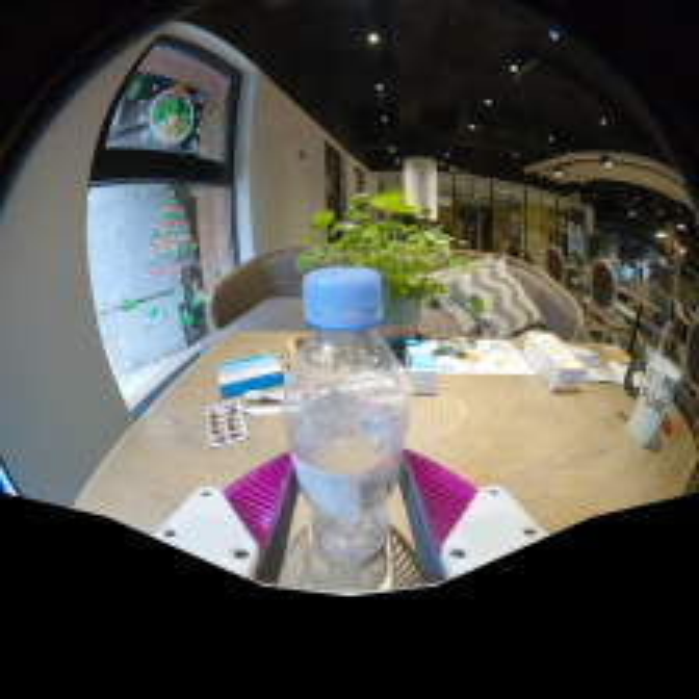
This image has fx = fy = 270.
The blister pack at (226,422) vs the light blue cap at (344,301): how much deeper into the scene is the first?
roughly 249 mm

How do the white box at (557,360) and the round beige table at (532,444) compare, which is closer to the camera?
the round beige table

Now determine: the spot at (500,294) or the green potted plant at (388,244), which is farther from the camera?
the spot at (500,294)

What's the spatial distance between the round beige table at (532,444) and the light blue cap at (344,301)?
roughly 332 mm

What's the camera depth reading for the small blue-and-white box at (251,376)?
roughly 400 mm

From the camera's point of view, is the spot at (438,166) or the spot at (500,148) farther away?
the spot at (438,166)

Give me the depth of the spot at (419,163).
roughly 4180 mm

Compute the norm of the vector from the white box at (557,360) to the green potted plant at (388,244).
roughly 355 mm

